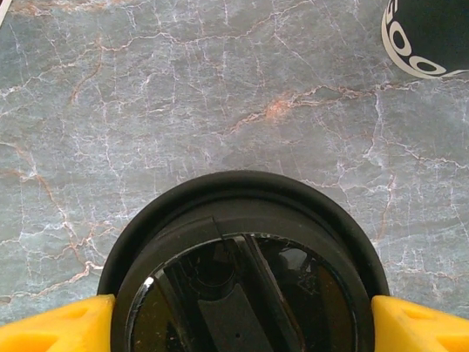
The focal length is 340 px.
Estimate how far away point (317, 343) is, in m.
0.093
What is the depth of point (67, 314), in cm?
7.9
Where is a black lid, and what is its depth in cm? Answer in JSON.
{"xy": [243, 278], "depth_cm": 9.0}
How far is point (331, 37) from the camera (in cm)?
20.6
